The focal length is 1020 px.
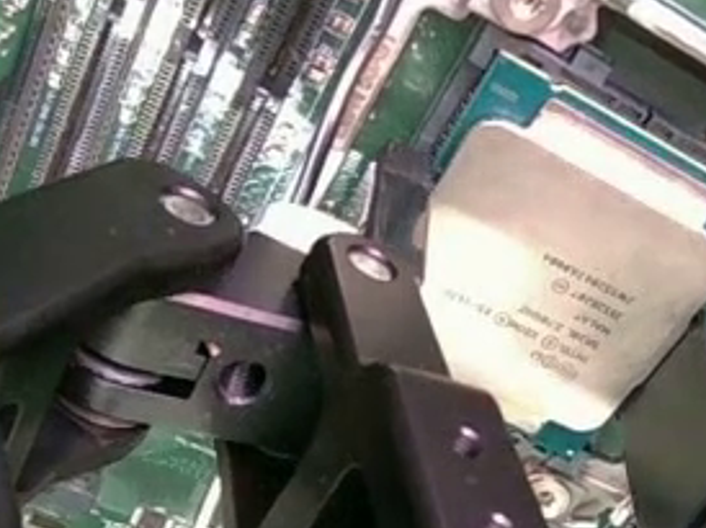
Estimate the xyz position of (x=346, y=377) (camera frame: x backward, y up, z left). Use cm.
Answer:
(-9.6, -1.1, 0.0)

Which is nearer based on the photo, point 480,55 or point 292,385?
point 292,385

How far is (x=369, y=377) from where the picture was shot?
9.1 centimetres

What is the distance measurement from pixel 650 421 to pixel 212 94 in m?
0.076

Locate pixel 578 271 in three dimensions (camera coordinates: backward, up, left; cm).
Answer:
(-14.3, -0.1, -3.2)

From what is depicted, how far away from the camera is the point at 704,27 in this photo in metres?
0.134

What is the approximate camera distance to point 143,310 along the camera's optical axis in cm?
10.2

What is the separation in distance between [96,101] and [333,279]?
5.5 cm

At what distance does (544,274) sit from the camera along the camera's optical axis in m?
0.144

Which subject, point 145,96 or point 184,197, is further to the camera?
point 145,96

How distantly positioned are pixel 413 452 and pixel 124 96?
0.081m

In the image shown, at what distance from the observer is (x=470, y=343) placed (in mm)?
150

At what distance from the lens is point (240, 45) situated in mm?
140

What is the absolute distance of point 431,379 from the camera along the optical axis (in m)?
0.091

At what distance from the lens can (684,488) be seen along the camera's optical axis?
12.5 centimetres

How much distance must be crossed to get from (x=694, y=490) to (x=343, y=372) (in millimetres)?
53

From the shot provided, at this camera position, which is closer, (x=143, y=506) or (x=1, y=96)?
(x=1, y=96)
